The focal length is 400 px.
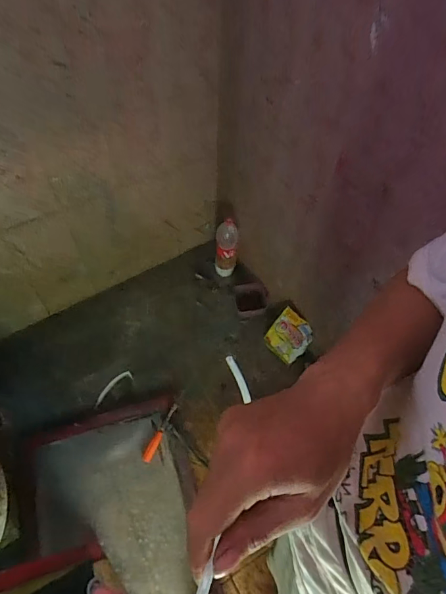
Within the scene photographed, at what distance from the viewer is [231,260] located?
159.7 centimetres

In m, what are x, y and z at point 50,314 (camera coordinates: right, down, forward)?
(-0.668, 0.068, 1.542)

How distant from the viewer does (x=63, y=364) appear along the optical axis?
4.766 feet

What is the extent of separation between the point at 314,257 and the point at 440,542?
36.72 inches

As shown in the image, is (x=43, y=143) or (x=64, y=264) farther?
(x=64, y=264)

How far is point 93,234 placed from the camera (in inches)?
55.65

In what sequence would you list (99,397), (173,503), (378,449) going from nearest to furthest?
(378,449) < (173,503) < (99,397)

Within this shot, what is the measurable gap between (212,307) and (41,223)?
690 millimetres

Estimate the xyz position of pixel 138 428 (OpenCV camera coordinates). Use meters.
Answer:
(-0.288, 0.449, 1.352)

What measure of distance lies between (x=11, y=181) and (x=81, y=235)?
33.0 cm

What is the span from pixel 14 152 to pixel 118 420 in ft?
2.895

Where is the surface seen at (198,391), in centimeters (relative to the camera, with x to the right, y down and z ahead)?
(-8.9, 34.5, 144.0)

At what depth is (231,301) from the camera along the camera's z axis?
1.635 metres

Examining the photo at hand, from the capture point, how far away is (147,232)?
5.063ft

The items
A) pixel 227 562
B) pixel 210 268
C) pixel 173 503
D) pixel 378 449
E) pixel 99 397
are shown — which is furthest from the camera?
pixel 210 268

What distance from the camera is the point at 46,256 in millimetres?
1372

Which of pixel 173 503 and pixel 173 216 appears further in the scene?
pixel 173 216

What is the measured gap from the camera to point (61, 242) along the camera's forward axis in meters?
1.368

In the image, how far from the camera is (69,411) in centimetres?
138.7

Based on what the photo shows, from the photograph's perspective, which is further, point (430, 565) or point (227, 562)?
point (430, 565)

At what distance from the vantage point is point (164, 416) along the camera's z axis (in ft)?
4.478

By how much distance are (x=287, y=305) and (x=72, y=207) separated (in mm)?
798

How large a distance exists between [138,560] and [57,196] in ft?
3.592
